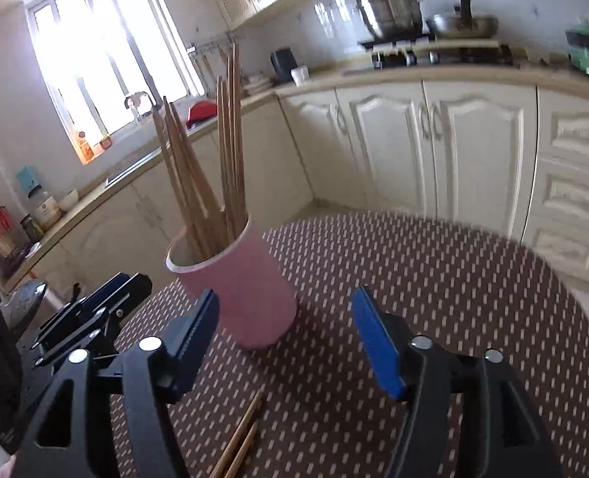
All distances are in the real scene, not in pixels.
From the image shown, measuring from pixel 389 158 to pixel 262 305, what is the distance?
0.98 m

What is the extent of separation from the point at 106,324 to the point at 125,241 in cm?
105.9

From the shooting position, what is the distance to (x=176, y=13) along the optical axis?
1.13 metres

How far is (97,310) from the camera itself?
0.523ft

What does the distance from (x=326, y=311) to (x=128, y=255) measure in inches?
42.96

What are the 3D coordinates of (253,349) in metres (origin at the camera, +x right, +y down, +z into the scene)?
(-0.040, 0.110, 0.244)

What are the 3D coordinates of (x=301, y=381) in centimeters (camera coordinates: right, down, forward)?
(0.7, 12.3, 20.3)

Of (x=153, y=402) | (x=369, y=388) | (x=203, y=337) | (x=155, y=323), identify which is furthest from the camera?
(x=155, y=323)

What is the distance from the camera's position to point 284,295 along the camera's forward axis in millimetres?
246

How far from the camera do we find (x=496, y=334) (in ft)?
0.53

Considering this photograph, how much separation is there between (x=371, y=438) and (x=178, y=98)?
76.05 inches

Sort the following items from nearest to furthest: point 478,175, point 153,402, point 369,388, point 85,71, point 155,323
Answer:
point 153,402, point 369,388, point 155,323, point 478,175, point 85,71

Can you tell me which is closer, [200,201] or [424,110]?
[200,201]

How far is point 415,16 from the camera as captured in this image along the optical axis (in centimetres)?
69.2

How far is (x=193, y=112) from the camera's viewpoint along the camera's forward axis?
1221mm

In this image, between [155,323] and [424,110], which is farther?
[424,110]

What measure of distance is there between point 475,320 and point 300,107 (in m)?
1.25

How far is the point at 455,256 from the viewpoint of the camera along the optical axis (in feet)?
0.78

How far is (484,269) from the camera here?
211 mm

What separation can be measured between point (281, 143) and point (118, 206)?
2.944ft

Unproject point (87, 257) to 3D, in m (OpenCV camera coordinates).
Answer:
(-0.896, 0.095, 0.885)

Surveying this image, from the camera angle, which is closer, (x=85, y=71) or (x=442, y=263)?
(x=442, y=263)

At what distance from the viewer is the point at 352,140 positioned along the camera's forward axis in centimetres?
110.5
